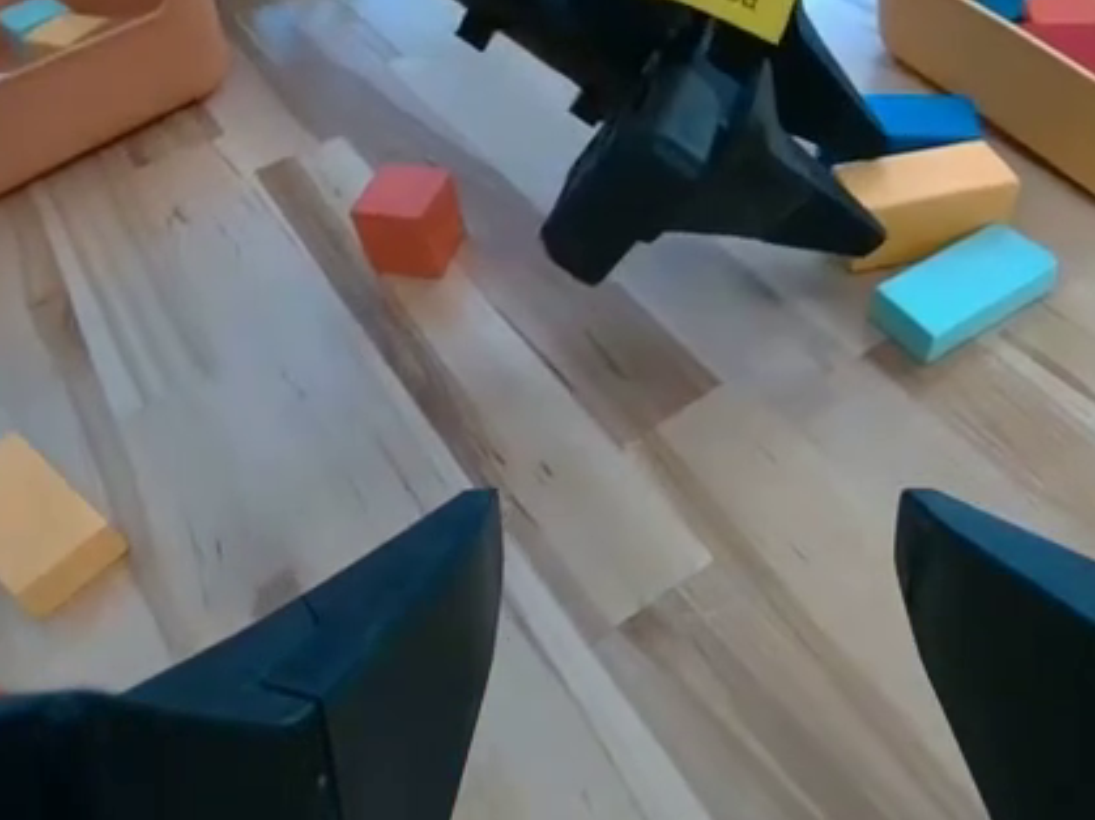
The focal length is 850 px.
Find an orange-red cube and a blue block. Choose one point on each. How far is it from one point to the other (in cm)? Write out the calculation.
Orange-red cube: pixel (408, 218), depth ~ 30.9 cm
Blue block: pixel (955, 296), depth ~ 28.5 cm
Offset across the image ~ 19.2 cm
Depth offset = 30.9 - 28.5 = 2.4 cm
Straight-line distance = sqrt(offset across the image**2 + depth offset**2) = sqrt(19.2**2 + 2.4**2) = 19.3 cm
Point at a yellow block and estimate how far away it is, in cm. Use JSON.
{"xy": [43, 541], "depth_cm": 24.3}
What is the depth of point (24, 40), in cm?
41.7
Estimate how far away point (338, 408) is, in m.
0.290
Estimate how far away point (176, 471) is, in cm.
27.7
